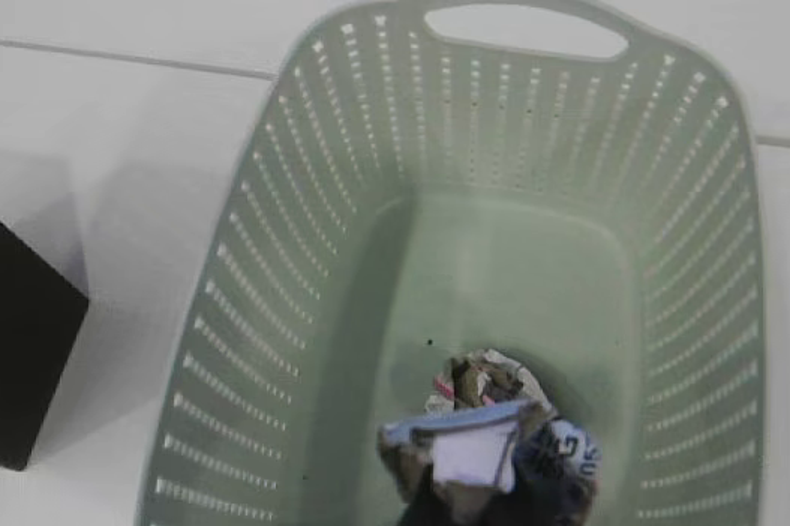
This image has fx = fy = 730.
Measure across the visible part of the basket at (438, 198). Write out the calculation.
True size ≈ 15.9 cm
Opposite edges: (180, 342), (762, 342)
Apparent size = 762 − 180 = 582 px
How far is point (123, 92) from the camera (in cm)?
34.2
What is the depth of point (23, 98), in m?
0.341
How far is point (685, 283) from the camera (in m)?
0.261
